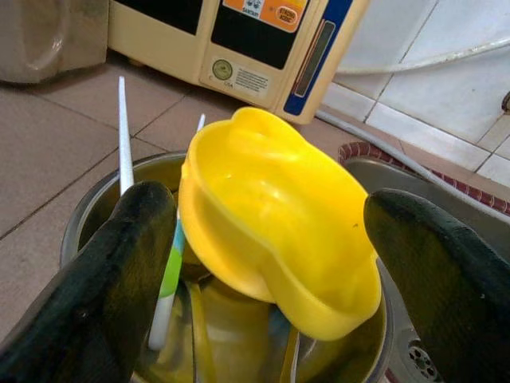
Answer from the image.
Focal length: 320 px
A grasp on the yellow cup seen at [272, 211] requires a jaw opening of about 102 millimeters.
